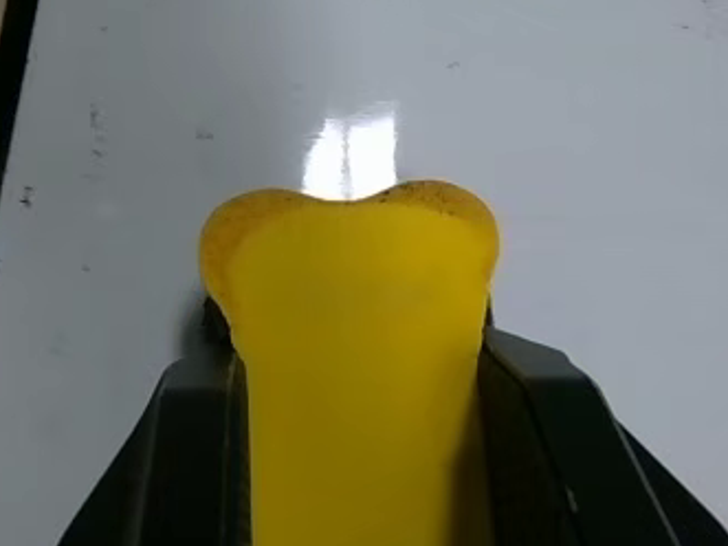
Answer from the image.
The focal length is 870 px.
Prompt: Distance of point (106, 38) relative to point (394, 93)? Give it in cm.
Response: 4

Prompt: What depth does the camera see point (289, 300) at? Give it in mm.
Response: 96

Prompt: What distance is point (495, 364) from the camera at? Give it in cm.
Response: 9

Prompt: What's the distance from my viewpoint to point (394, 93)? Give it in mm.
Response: 130

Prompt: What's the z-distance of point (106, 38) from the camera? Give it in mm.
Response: 123

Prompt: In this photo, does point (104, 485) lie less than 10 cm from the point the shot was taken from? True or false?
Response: True

